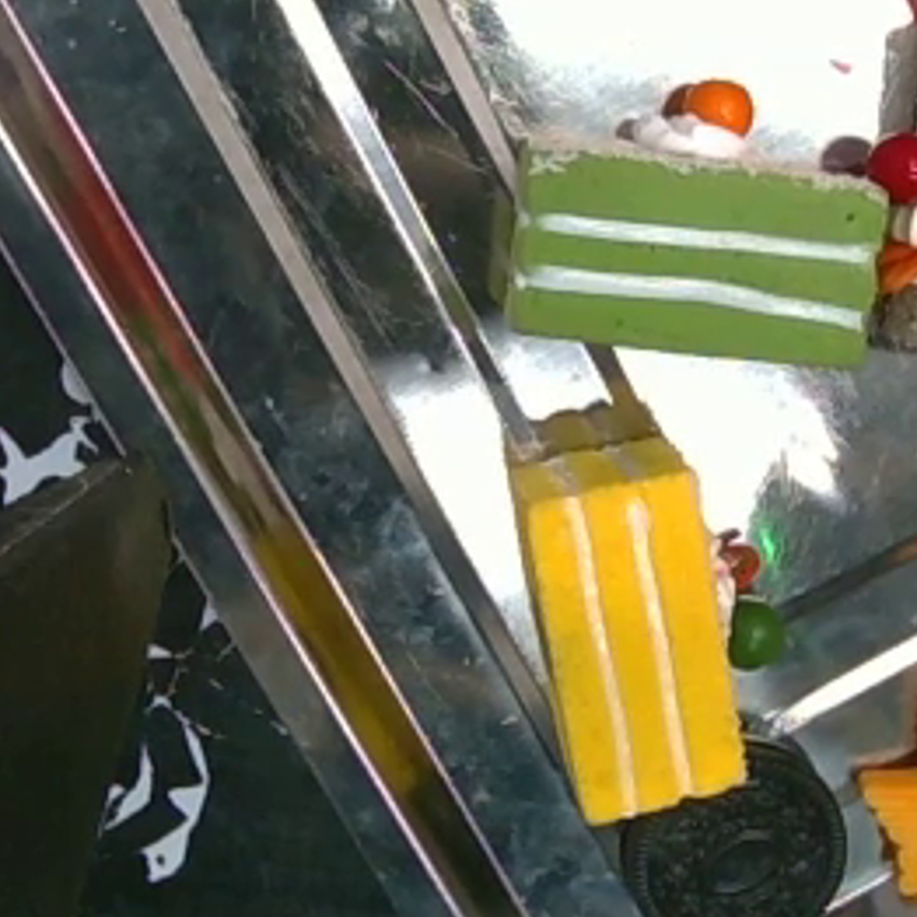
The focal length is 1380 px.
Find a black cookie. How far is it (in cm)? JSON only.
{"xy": [733, 873], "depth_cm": 27.5}
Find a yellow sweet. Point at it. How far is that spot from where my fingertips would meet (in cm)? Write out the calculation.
Where the fingertips would meet: pixel (563, 499), depth ≈ 14.9 cm
Yellow sweet: pixel (617, 544), depth ≈ 24.6 cm
Ahead = object depth - fingertip depth = 24.6 - 14.9 = 9.7 cm
Right of the fingertips ≈ 0.9 cm
Down from the fingertips ≈ 2.0 cm
Total distance = sqrt(ahead^2 + right^2 + down^2) = sqrt(9.7^2 + 0.9^2 + 2.0^2) = 9.9 cm
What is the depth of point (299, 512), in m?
0.265
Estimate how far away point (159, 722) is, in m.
0.269
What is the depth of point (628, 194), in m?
0.235
